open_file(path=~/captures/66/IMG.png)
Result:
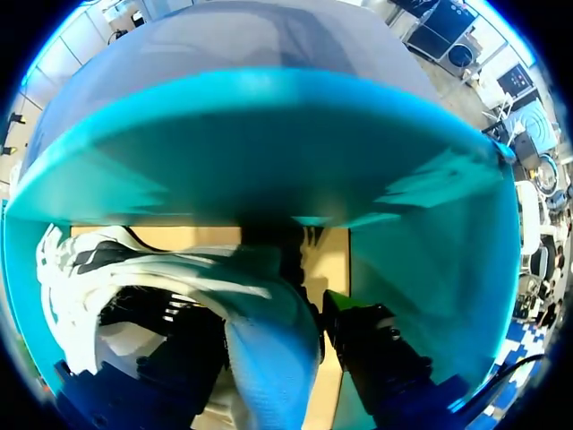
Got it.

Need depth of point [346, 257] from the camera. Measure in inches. 6.1 in
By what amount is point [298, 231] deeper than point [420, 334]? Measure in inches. 3.7 in
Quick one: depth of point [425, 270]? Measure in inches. 2.6 in
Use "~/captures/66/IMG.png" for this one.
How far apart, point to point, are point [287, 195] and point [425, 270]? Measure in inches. 2.9 in
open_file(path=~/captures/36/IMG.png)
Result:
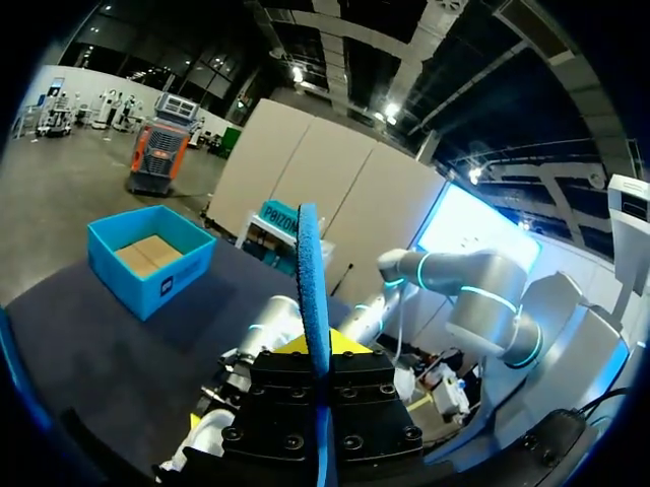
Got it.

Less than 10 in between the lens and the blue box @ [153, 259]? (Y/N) N
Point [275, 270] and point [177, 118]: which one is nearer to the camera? point [275, 270]
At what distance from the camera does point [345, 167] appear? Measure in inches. 82.3 in
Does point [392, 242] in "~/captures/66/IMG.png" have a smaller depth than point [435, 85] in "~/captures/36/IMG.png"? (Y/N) Y
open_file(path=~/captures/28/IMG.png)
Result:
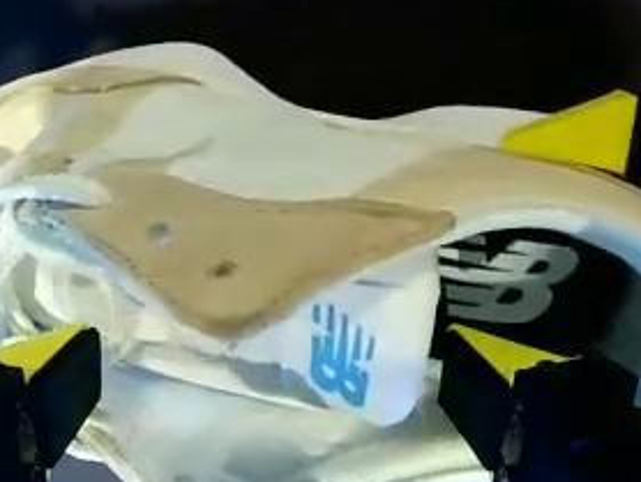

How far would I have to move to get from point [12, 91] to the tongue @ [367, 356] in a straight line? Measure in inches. 5.2 in
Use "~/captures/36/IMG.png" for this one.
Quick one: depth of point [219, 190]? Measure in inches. 98.1 in
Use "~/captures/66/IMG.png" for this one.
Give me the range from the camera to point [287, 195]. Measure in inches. 3.1 in
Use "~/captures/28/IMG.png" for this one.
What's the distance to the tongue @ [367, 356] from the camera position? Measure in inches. 3.8 in
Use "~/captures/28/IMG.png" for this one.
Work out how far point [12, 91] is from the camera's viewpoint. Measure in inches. 5.1 in
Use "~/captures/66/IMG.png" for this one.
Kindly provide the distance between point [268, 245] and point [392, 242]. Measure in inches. 3.7 in
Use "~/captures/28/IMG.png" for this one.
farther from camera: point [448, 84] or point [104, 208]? point [448, 84]
